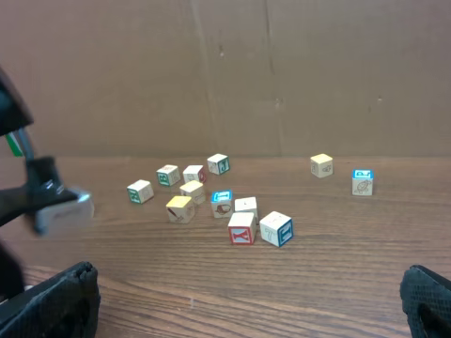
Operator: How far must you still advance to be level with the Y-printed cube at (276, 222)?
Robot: approximately 25.2 centimeters
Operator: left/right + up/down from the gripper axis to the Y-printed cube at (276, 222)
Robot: right by 2.4 centimeters, down by 15.2 centimeters
